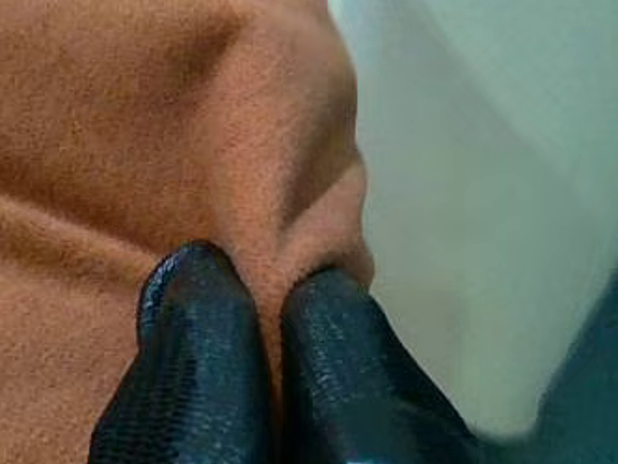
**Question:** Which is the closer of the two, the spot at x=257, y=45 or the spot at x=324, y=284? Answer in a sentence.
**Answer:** Comparing the spot at x=257, y=45 and the spot at x=324, y=284, the smaller distance from the camera belongs to the spot at x=324, y=284.

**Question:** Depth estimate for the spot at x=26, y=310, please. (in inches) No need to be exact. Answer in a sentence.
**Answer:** Looking through the camera, the spot at x=26, y=310 is about 4 in away.

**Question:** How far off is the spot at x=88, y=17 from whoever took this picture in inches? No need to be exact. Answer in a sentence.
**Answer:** The estimated depth of the spot at x=88, y=17 from the camera is 4 in.

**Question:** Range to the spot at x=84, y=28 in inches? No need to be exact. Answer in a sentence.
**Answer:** The camera sees the spot at x=84, y=28 at a depth of 4 in.

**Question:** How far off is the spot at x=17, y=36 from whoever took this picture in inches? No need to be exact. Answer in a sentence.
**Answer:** The range from the camera to the spot at x=17, y=36 is 4 in.

